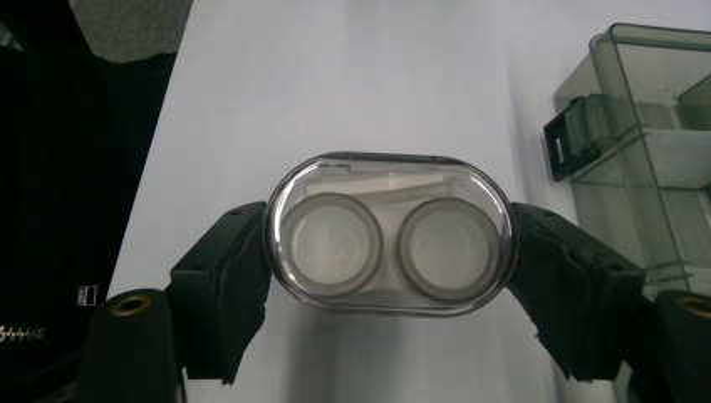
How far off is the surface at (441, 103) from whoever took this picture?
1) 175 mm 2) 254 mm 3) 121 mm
1) 175 mm
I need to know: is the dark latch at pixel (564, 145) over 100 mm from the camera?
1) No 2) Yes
2) Yes
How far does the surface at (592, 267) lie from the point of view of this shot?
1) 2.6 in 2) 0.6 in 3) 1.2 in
1) 2.6 in
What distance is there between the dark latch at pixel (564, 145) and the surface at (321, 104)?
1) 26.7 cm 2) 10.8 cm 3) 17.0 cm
2) 10.8 cm
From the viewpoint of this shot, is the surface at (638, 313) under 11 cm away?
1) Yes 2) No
1) Yes
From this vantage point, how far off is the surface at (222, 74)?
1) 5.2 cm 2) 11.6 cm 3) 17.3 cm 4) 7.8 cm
3) 17.3 cm
